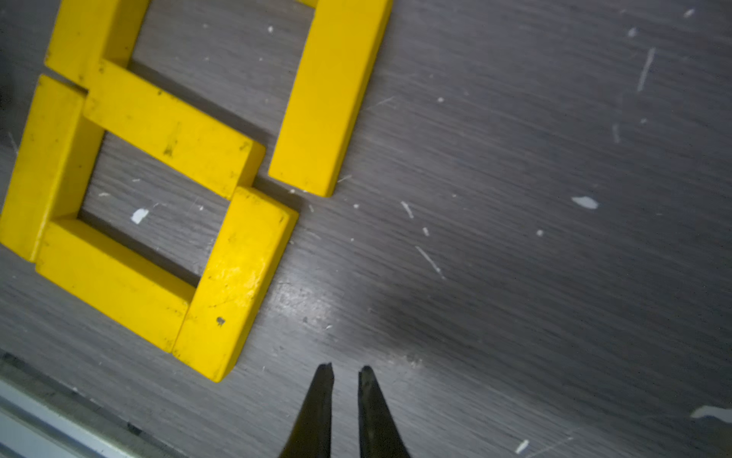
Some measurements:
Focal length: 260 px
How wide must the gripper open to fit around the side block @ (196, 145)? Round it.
3 cm
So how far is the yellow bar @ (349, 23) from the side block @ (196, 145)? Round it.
9 cm
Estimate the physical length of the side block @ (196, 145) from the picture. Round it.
9 cm
